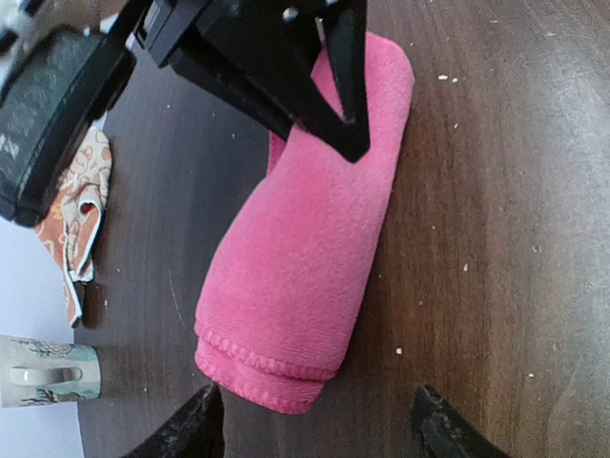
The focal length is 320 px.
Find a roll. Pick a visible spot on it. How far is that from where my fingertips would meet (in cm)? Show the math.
Where the fingertips would meet: pixel (317, 404), depth ≈ 9.3 cm
Roll: pixel (305, 239), depth ≈ 11.3 cm
Forward = object depth - fingertip depth = 11.3 - 9.3 = 2.0 cm
Right of the fingertips ≈ -0.4 cm
Down from the fingertips ≈ -5.3 cm
Total distance = √(forward² + right² + down²) = √(2.0² + (-0.4)² + (-5.3)²) = 5.7 cm
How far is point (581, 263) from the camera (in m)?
0.10
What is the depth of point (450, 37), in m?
0.15
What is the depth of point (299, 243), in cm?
11.3
